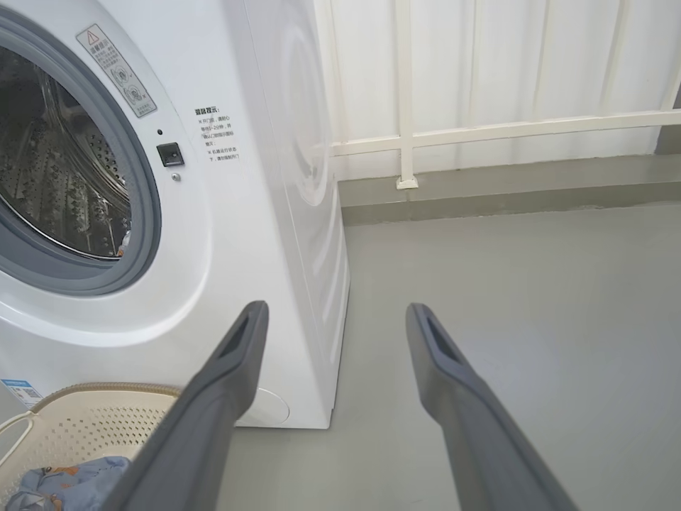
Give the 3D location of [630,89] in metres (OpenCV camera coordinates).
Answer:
(0.774, -0.444, 0.934)

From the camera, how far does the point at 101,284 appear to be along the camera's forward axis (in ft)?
1.375

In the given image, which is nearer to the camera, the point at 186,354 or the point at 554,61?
the point at 186,354

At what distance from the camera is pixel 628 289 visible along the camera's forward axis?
2.340 ft

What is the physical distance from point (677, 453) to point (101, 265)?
77.4 cm

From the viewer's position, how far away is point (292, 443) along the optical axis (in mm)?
525

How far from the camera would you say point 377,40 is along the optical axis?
906 mm

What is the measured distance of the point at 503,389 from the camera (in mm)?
560

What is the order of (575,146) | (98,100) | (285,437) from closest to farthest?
(98,100) → (285,437) → (575,146)

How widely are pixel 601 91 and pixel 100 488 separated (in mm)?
1363

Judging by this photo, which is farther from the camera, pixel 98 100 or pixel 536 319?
pixel 536 319

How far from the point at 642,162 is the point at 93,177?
1.407 meters

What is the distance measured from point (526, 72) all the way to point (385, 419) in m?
0.935

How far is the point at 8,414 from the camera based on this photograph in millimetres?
627

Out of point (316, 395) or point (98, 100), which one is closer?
point (98, 100)

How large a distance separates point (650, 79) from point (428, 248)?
28.92 inches

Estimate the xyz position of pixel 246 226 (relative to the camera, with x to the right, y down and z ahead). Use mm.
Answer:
(-90, -27, 332)

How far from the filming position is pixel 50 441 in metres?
0.479

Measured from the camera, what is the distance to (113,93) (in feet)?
0.954

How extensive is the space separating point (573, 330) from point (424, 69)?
0.730 meters

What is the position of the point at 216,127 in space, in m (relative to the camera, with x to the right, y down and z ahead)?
(-0.102, -0.106, 0.284)

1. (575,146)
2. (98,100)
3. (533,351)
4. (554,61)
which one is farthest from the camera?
(575,146)

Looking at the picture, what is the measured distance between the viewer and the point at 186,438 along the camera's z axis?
59 mm
